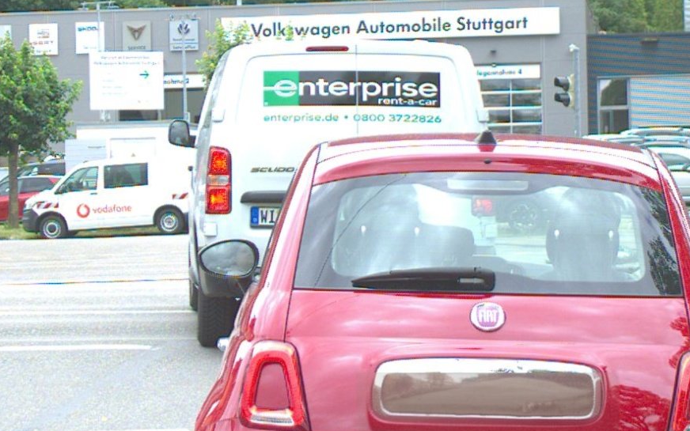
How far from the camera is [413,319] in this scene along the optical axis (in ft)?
23.4

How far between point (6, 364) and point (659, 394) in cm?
983

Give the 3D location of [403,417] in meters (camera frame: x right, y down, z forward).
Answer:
(0.15, 0.51, 6.97)

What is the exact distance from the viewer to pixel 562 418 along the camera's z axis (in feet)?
22.9

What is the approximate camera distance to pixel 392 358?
7079mm

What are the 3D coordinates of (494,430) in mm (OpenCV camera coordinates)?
(383, 547, 6990)

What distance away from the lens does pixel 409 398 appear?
22.9 feet

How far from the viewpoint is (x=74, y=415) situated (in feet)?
45.5

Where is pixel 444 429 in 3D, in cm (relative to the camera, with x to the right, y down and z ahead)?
(25, 54, 697)

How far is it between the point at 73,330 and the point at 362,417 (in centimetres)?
1217

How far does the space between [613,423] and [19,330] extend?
12.3 meters

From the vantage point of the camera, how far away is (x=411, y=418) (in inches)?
272

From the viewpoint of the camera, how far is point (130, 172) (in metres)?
67.7

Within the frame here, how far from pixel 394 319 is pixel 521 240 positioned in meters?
0.41

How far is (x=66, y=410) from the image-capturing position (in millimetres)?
14349

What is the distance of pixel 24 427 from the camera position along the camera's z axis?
44.0 ft
